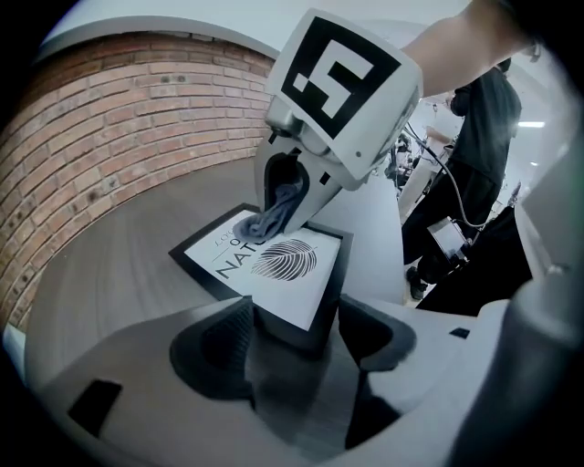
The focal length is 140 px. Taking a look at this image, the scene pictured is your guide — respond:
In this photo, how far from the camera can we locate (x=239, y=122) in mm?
631

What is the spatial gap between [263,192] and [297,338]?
15.3 cm

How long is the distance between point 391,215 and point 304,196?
0.742ft

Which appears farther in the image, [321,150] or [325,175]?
[325,175]

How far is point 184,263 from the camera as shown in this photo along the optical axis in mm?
138

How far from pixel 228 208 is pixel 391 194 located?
16.98 inches

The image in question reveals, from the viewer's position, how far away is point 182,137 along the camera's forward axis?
436 mm

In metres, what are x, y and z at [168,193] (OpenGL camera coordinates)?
(-0.402, 0.116, -0.342)

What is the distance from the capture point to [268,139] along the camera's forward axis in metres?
0.127

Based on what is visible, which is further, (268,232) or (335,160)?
(268,232)

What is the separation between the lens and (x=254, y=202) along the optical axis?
27.9 centimetres

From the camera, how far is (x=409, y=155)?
5.972 feet

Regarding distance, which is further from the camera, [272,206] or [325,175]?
[272,206]

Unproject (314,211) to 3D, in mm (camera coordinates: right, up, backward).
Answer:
(20, 20, -140)

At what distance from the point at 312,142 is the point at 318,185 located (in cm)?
4.0

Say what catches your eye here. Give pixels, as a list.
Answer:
- brick wall (109, 119)

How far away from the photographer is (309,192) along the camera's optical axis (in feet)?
0.430

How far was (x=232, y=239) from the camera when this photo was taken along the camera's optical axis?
0.179m
